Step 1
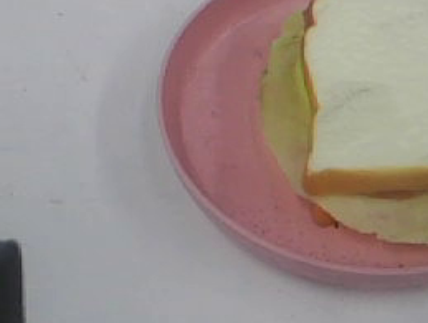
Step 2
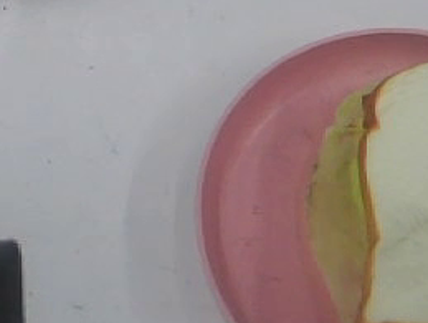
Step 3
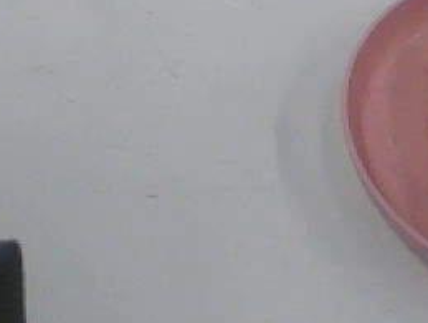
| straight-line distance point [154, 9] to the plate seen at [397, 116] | 6.6 inches. |
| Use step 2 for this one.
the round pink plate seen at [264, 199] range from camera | 16.2 inches. |
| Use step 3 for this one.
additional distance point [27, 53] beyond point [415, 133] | 2.8 inches. |
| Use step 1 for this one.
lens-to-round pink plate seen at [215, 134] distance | 17.4 inches. |
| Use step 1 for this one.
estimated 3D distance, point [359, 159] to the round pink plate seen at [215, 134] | 3.7 inches. |
